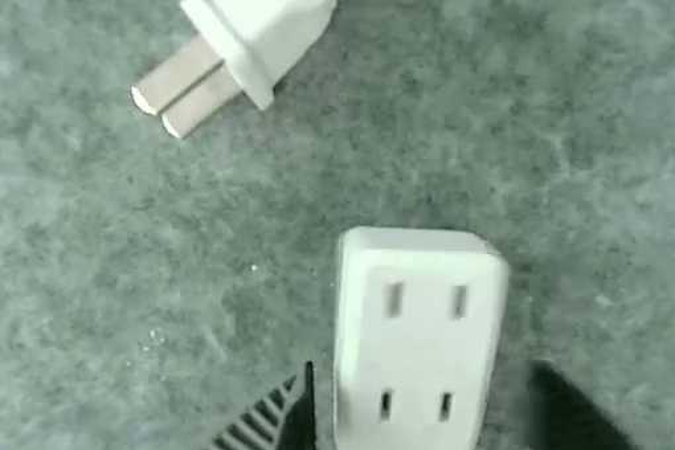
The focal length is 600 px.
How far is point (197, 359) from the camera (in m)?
0.126
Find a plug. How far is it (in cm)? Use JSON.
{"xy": [421, 291], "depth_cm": 10.8}
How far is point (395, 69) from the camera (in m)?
0.112
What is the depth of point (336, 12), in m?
0.109
